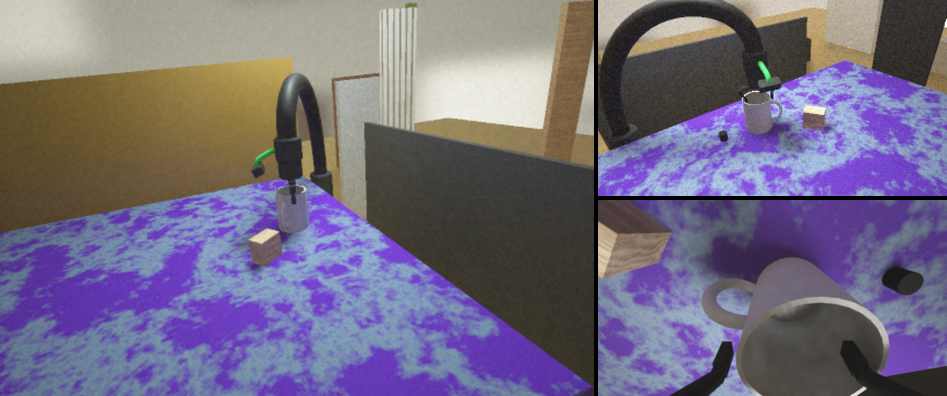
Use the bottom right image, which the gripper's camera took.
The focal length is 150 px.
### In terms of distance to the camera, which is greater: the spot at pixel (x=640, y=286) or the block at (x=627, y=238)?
the spot at pixel (x=640, y=286)

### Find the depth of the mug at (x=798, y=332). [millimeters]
~176 mm

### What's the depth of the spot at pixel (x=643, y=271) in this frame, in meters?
~0.173 m

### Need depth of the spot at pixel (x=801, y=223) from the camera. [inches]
~6.0 in

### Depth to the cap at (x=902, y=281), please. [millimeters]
~152 mm

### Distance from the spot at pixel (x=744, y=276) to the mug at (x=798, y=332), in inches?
~3.6 in

